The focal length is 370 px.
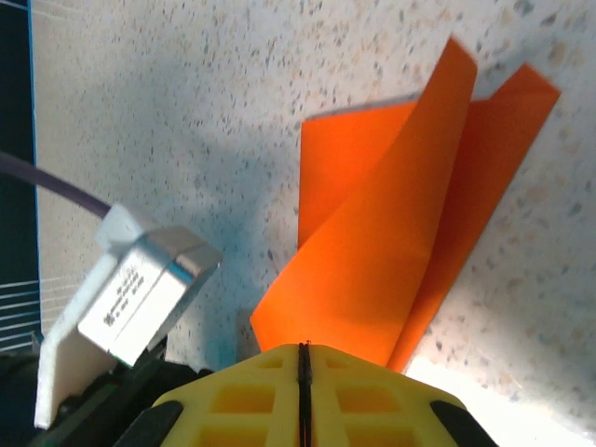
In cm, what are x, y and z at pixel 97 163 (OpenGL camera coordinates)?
(-18.6, 5.9, -33.3)

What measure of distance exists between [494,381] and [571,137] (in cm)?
6.8

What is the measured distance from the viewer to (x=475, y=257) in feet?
0.34

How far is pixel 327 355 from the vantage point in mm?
82

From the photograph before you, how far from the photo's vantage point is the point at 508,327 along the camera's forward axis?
0.324ft

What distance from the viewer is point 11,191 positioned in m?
0.58

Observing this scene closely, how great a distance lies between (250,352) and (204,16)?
0.18m

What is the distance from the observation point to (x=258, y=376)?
0.07 meters

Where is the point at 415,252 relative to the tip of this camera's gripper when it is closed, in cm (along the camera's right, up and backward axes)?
(3.3, 2.7, -1.4)

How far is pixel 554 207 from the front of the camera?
0.09m

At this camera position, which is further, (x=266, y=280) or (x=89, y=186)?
(x=89, y=186)

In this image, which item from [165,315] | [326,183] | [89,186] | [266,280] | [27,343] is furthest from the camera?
[27,343]

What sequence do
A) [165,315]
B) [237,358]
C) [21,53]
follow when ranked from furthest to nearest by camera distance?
[21,53] → [237,358] → [165,315]

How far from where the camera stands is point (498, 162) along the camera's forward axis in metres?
0.10

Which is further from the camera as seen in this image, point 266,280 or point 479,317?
point 266,280

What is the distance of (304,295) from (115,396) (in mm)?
81

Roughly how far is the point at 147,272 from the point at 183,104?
0.13 meters

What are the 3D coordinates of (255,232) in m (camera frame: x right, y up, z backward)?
(-0.021, -0.002, -0.174)

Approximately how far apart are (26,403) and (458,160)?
0.17m

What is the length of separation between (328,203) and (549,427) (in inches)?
3.69

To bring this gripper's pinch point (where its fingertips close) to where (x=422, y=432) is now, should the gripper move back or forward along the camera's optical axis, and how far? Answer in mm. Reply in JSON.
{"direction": "back", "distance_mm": 39}

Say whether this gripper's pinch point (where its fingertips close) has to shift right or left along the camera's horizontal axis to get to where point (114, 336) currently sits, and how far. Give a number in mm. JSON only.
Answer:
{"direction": "left", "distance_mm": 61}

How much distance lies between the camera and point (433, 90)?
9.5 centimetres

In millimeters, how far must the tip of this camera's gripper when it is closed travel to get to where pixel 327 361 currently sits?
15

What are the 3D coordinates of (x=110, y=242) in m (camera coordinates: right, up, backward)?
(-0.065, -0.005, -0.125)

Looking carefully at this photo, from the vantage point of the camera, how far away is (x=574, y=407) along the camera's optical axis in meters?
0.09

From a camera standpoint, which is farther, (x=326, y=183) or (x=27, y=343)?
(x=27, y=343)
